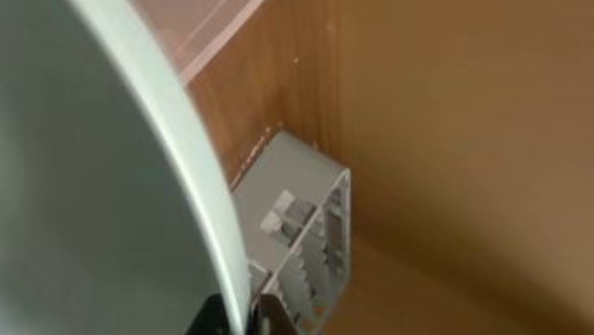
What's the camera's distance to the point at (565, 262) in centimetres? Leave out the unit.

91.0

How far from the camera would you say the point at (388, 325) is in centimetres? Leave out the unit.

121.0

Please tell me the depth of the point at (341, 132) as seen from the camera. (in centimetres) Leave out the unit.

94.9

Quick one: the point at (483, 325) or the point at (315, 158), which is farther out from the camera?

point at (483, 325)

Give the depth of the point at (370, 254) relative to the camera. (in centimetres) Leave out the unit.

127.2

